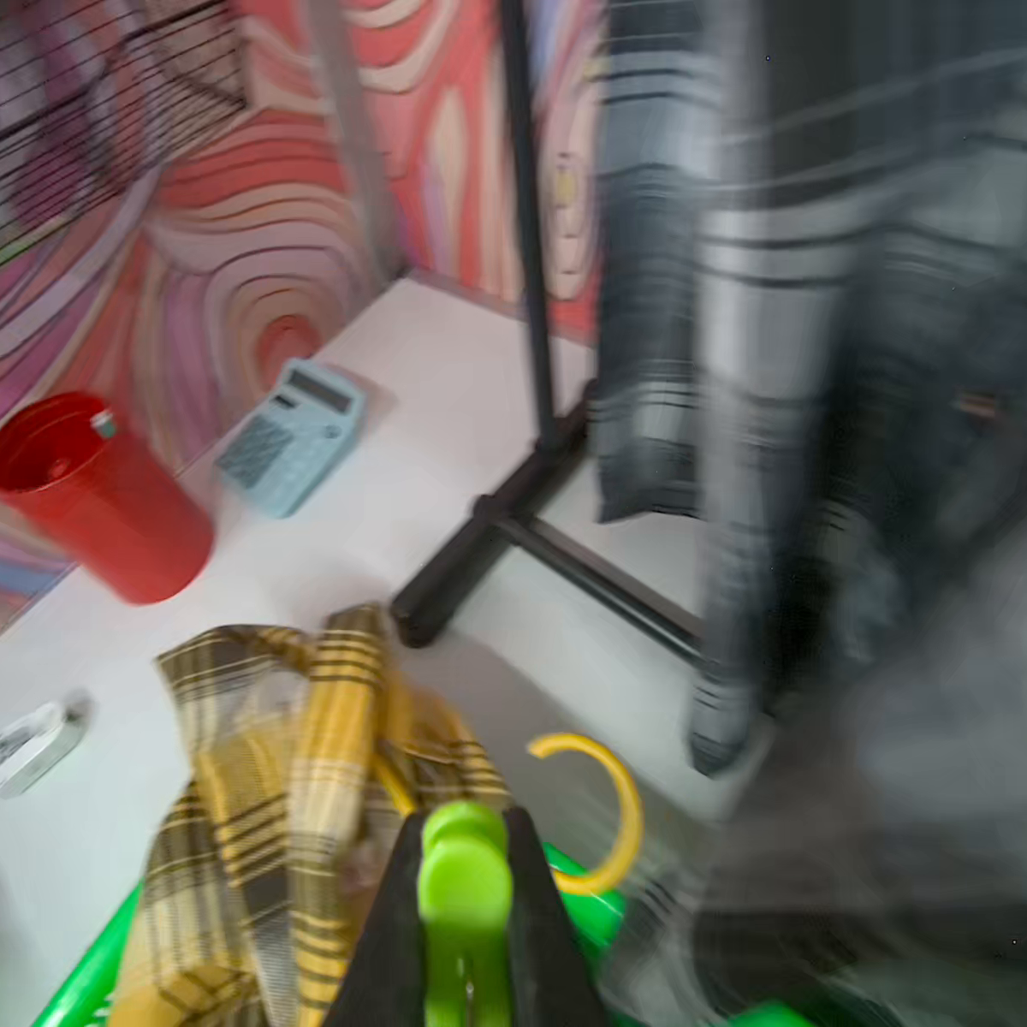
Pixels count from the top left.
If the image is covered over from the top downward, is the green clothespin near x=464, y=882 hidden before the calculator near x=299, y=433? Return JSON.
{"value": "no"}
Suppose the calculator near x=299, y=433 is dragged straight away from the green clothespin near x=464, y=882. Which way does it move in the camera's view, right or left? Return JSON.
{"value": "left"}
On a slide of this picture viewed from its printed side, which way from the green clothespin near x=464, y=882 is the calculator near x=299, y=433, left or right? Return JSON.
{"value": "left"}
Nudging the red cup near x=121, y=497 so it sits further from the image's vertical centre line means moving it which way, left or right? Return JSON.
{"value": "left"}
